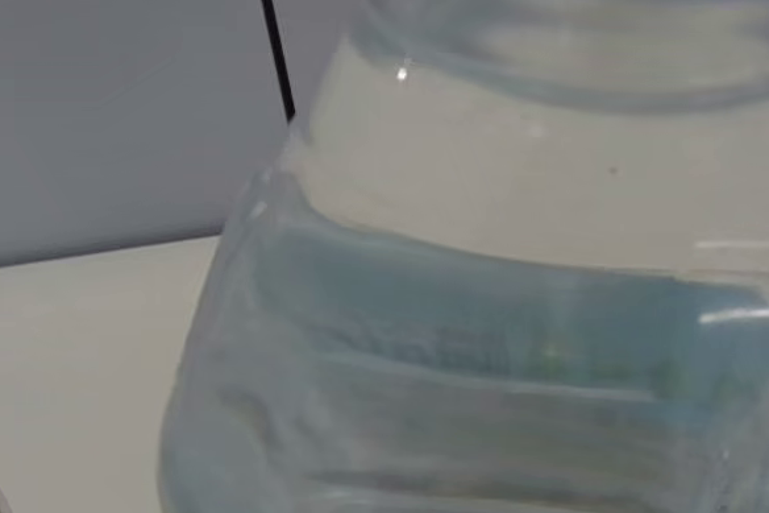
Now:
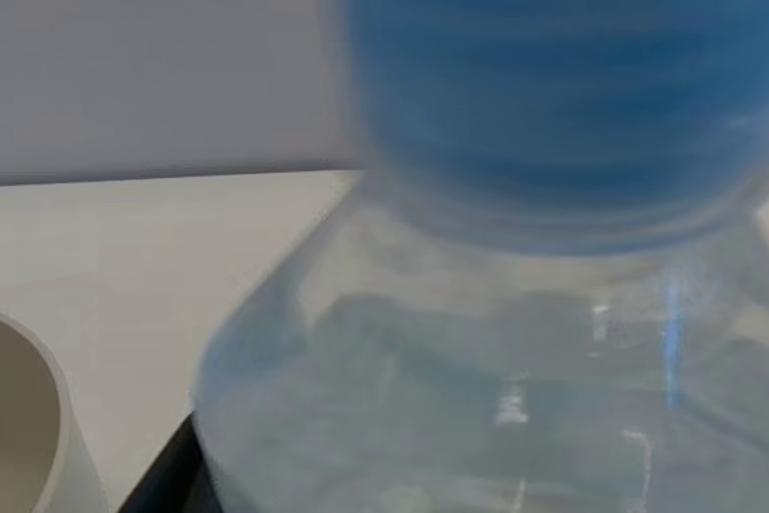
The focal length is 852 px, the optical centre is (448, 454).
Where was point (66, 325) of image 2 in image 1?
[14, 421]
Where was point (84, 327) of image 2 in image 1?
[32, 422]
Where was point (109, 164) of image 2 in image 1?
[41, 247]
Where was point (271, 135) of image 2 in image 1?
[196, 203]
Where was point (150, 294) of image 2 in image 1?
[93, 381]
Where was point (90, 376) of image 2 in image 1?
[41, 473]
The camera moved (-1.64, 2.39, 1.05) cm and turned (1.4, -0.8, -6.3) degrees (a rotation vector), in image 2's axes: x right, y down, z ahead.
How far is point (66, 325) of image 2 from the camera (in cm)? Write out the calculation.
Same point in image 1: (14, 421)
Lens distortion: small
With the camera's turn undone = (14, 421) rotated by (-1.4, 0.8, 6.3) degrees = (34, 396)
Parallax in y = 396 − 325 = 71 px
Pixels from centre = 396 − 454 = -58 px
Depth = (focal length × move down − pixels from centre × move ahead) ÷ parallax = (852 × 2.39 − (-58) × 1.05) ÷ 71 = (2036.28 − (-60.9)) ÷ 71 = 2097.18 ÷ 71 = 29.5 cm
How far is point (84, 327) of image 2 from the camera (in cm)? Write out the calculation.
Same point in image 1: (32, 422)
Lens distortion: small
With the camera's turn undone = (32, 422) rotated by (-1.4, 0.8, 6.3) degrees = (52, 398)
Parallax in y = 398 − 327 = 71 px
Pixels from centre = 398 − 454 = -56 px
Depth = (focal length × move down − pixels from centre × move ahead) ÷ parallax = (852 × 2.39 − (-56) × 1.05) ÷ 71 = (2036.28 − (-58.8)) ÷ 71 = 2095.08 ÷ 71 = 29.5 cm
